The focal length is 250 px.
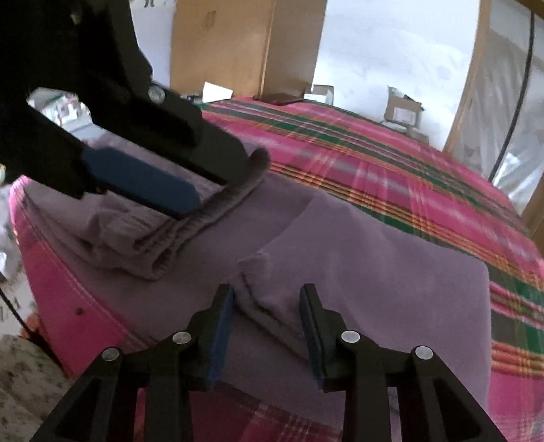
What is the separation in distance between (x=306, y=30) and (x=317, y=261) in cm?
152.0

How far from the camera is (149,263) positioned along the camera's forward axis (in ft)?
0.451

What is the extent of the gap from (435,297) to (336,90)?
63.39 inches

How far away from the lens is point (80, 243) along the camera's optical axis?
0.145 meters

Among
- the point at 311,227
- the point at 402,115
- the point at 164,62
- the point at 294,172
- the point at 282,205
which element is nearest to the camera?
the point at 311,227

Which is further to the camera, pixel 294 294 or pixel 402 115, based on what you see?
pixel 402 115

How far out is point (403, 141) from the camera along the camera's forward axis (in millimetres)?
502

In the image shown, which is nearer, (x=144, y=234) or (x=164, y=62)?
(x=144, y=234)

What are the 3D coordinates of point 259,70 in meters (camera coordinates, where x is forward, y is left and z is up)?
(1.060, 0.058, 0.756)

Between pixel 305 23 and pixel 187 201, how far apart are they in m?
1.502

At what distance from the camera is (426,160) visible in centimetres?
43.0

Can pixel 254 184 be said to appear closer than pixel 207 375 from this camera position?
No

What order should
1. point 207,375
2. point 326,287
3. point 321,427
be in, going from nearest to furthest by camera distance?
point 207,375 < point 321,427 < point 326,287

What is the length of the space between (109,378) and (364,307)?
0.414 ft

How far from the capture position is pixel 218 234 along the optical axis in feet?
0.571

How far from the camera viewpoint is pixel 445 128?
3.632 feet

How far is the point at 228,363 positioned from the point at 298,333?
39 mm

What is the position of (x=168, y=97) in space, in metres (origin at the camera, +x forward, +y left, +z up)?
(0.071, 0.035, 0.042)

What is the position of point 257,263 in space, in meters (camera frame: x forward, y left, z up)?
(0.138, 0.008, -0.024)

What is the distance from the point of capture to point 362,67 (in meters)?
1.233

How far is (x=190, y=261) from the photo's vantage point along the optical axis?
15.4 centimetres

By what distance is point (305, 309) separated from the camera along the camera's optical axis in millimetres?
96
